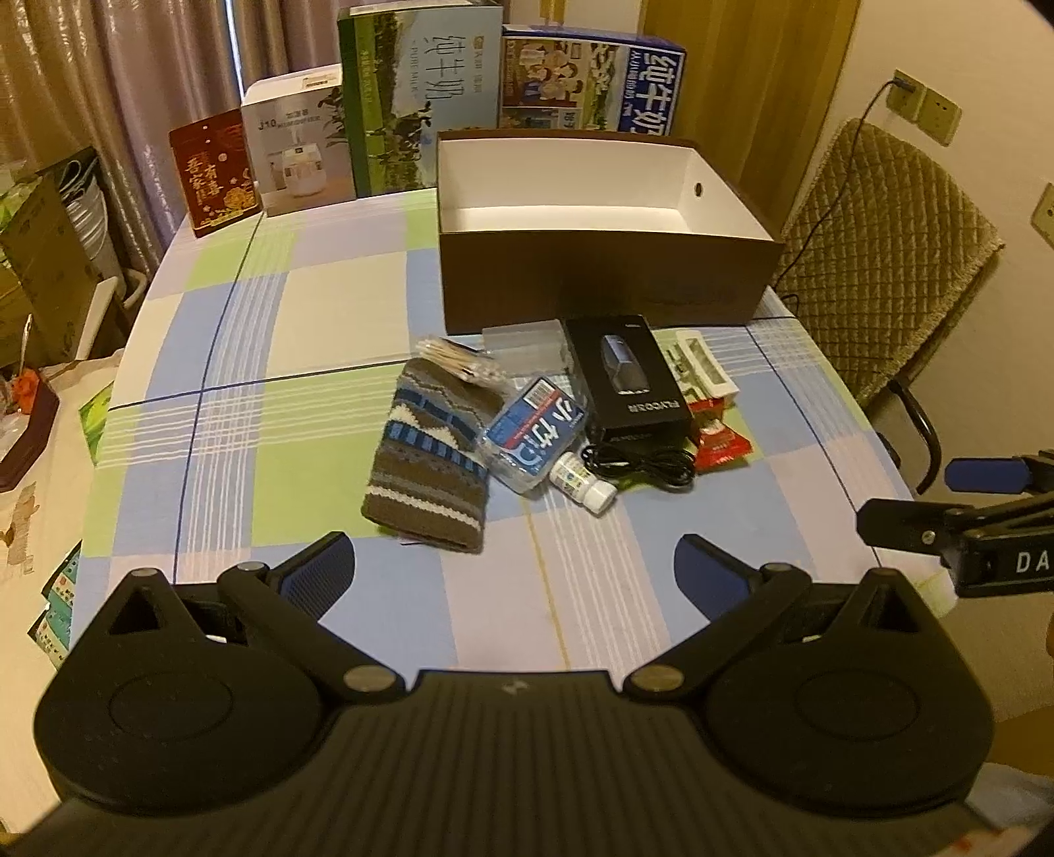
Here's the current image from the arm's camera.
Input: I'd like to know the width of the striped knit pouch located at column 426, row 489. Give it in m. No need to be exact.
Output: 0.08 m
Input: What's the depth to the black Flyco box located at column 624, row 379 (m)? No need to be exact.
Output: 0.40 m
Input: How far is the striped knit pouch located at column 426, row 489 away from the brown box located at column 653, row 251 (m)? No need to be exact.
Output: 0.28 m
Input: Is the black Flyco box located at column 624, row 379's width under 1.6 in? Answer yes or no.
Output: no
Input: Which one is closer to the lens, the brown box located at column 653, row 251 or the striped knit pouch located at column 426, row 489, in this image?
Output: the striped knit pouch
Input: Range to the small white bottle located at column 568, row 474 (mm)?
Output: 360 mm
